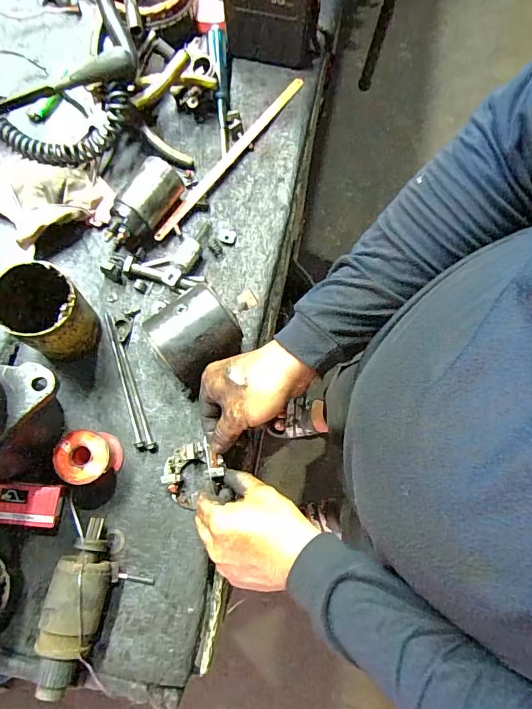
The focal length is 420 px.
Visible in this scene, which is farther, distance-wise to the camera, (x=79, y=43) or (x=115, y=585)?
(x=79, y=43)

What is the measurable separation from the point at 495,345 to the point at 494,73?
1.829 metres

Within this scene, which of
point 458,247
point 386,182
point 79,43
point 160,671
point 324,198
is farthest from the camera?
point 386,182

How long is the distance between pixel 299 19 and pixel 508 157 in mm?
386

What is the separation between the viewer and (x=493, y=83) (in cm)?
156.4

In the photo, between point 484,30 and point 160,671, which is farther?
point 484,30

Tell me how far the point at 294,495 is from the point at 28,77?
3.340ft

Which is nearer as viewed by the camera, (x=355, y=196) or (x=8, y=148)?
(x=8, y=148)

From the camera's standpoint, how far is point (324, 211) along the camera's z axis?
1360 mm

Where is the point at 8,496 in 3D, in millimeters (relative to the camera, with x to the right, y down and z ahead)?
(-259, 143, 414)

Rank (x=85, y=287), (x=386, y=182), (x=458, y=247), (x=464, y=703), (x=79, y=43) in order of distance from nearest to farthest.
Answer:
1. (x=464, y=703)
2. (x=458, y=247)
3. (x=85, y=287)
4. (x=79, y=43)
5. (x=386, y=182)

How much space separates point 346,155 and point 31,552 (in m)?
1.459

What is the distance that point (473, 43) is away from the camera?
1.565m

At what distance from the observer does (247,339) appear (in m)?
0.501

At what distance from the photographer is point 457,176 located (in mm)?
319

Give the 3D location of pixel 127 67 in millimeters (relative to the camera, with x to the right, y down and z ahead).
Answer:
(-152, -314, 460)

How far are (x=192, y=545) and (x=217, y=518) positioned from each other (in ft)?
0.312

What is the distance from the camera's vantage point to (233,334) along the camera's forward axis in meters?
0.442

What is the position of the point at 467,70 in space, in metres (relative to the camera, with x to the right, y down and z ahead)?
(0.731, -1.032, 1.556)

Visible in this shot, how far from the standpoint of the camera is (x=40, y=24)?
55.5 centimetres

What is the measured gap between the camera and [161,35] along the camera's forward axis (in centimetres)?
52.7

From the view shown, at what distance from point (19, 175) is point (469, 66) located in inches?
66.75

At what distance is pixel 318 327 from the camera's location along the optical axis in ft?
1.193
